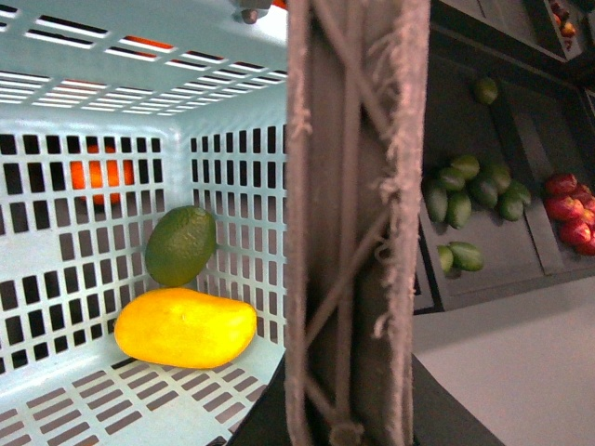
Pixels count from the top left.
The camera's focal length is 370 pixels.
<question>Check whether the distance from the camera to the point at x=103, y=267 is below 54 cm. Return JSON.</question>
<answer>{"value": true}</answer>
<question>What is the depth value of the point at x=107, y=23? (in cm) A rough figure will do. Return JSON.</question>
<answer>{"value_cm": 14}</answer>
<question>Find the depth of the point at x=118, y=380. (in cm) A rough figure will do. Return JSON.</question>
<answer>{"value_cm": 29}</answer>
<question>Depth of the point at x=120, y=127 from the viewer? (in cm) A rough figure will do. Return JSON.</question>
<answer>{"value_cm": 31}</answer>
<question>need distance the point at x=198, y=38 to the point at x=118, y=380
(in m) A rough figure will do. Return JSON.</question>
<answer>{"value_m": 0.26}</answer>
